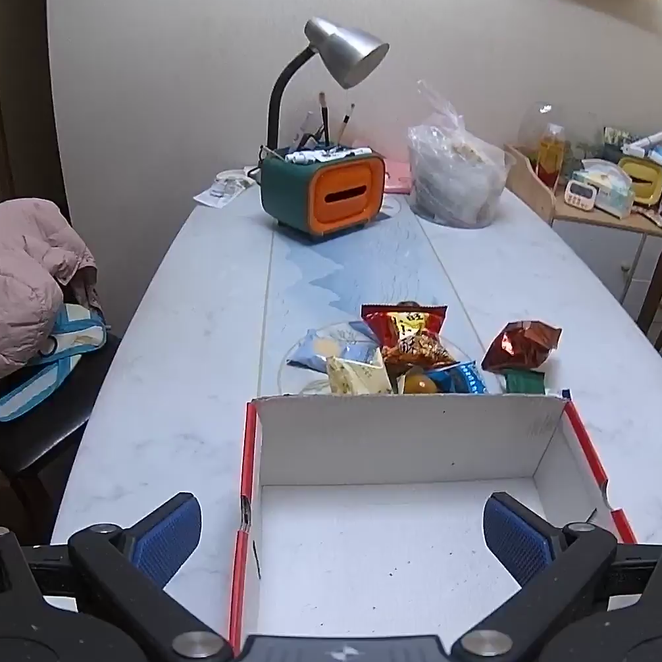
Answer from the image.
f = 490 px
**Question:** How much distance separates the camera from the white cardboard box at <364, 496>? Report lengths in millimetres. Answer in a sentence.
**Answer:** Along the camera's viewing axis, the white cardboard box at <364, 496> is 451 mm out.

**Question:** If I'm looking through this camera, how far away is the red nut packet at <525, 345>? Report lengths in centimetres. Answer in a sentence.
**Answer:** The red nut packet at <525, 345> appears at a camera distance of 56.9 cm.

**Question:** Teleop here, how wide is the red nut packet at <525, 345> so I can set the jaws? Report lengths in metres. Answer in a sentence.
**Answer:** A grasp on the red nut packet at <525, 345> requires a jaw opening of about 0.060 m.

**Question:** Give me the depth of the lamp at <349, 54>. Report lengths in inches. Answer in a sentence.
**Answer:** Measured from the camera, the lamp at <349, 54> is 32.5 in away.

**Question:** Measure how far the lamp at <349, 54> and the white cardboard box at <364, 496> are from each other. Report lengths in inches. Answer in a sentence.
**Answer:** Taking depth into account, the lamp at <349, 54> and the white cardboard box at <364, 496> are 33.3 in apart.

